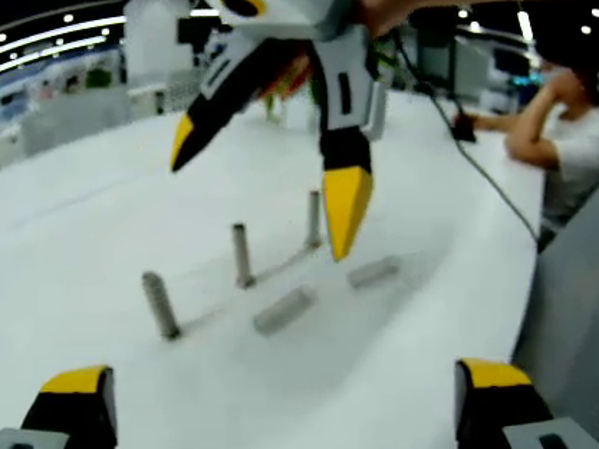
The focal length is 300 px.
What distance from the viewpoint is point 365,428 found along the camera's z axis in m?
0.148

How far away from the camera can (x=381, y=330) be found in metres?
0.215

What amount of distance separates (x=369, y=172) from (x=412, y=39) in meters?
5.528

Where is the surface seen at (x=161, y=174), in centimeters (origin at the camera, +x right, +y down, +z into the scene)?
(-23.8, -8.8, 48.6)

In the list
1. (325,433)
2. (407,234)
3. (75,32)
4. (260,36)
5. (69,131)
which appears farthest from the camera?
(75,32)

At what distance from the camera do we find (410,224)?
1.134 ft

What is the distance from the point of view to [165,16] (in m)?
3.808

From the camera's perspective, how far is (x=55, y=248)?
0.948 ft

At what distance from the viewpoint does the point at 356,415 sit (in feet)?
0.512

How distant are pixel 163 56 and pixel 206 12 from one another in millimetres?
1351

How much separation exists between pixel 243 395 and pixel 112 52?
621.6 centimetres

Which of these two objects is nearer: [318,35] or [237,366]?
[318,35]

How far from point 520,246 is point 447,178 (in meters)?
0.204

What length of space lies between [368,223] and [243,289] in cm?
17.0

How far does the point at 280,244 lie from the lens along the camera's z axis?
0.311 meters

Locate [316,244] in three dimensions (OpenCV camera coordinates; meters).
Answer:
(0.018, 0.020, 0.308)

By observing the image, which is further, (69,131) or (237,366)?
(69,131)

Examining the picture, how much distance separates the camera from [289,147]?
60.6 centimetres

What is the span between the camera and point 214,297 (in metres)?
0.243

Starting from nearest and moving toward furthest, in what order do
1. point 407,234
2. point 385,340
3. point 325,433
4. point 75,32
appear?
point 325,433 < point 385,340 < point 407,234 < point 75,32

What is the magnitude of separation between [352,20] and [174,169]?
0.575 feet

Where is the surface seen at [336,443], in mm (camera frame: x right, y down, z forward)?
(23, 124, 140)

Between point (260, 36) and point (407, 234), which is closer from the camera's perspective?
point (260, 36)
